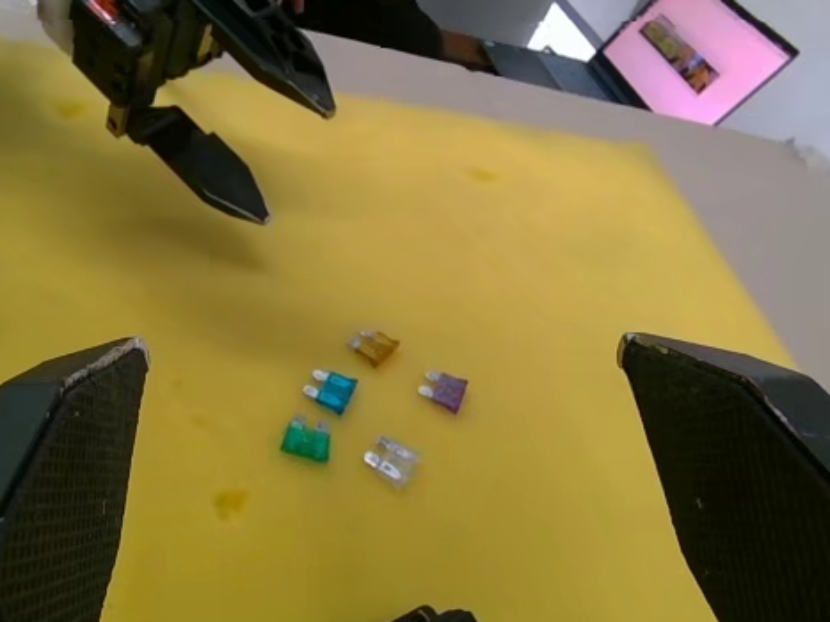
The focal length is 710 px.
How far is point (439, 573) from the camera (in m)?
0.244
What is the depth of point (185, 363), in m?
0.277
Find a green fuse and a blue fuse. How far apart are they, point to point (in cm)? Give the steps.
Green fuse: at (306, 441), depth ≈ 26.1 cm
Blue fuse: at (333, 393), depth ≈ 28.1 cm
Difference across the image ≈ 1.9 cm
Depth difference = 28.1 - 26.1 = 2.0 cm
Straight-line distance = √(difference across the image² + depth difference²) = √(1.9² + 2.0²) = 2.8 cm
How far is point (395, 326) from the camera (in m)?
0.323
